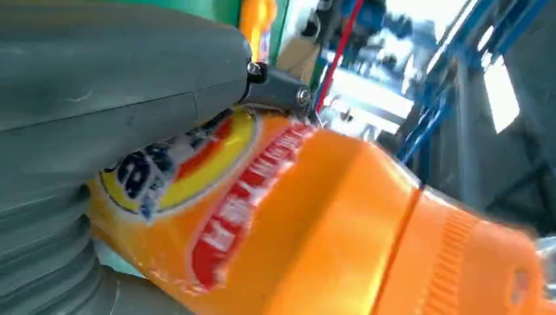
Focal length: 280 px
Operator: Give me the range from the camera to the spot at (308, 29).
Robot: About 97.0 centimeters
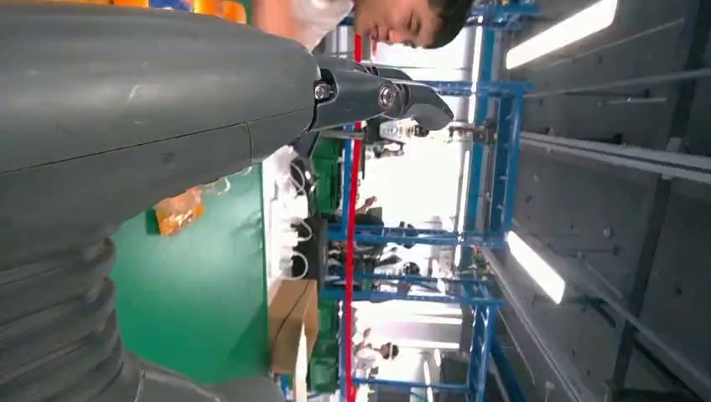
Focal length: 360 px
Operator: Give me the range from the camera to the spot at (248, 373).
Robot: About 85.2 centimeters
